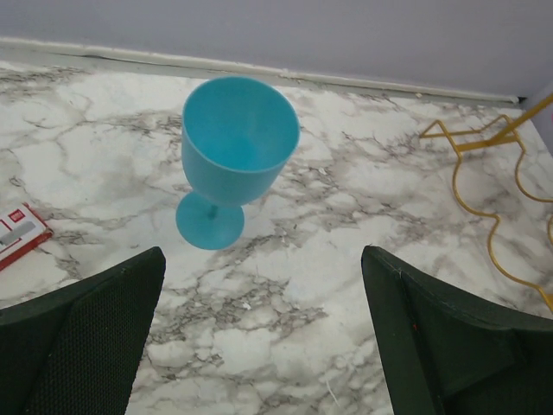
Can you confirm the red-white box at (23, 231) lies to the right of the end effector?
nope
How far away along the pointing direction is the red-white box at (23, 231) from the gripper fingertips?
9.7cm
